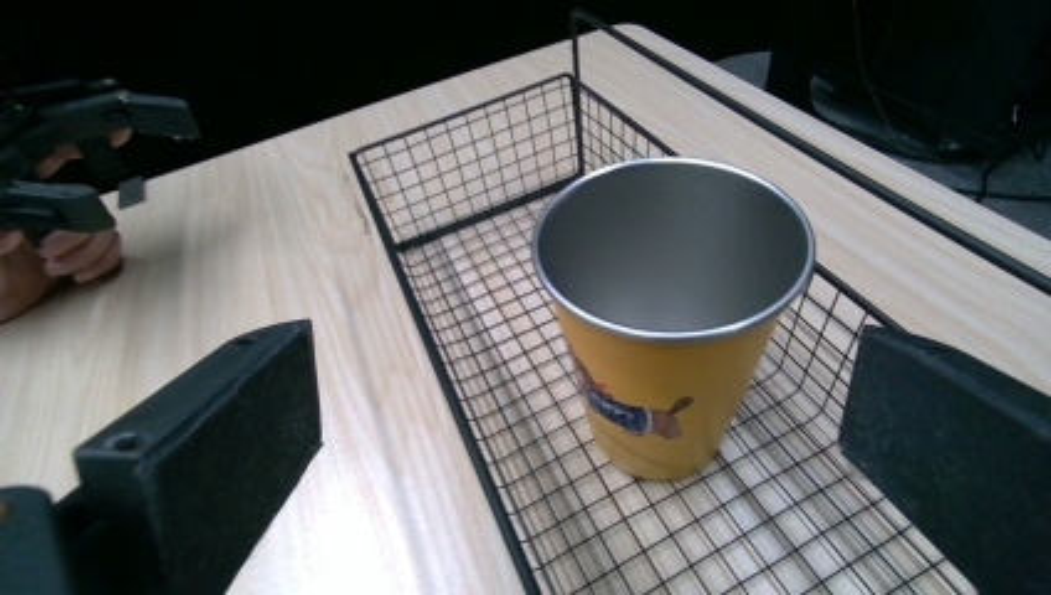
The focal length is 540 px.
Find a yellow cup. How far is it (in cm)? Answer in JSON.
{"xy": [672, 241], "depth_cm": 21.9}
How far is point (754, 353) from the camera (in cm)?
15.9
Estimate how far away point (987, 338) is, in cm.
25.7
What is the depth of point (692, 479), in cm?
22.8
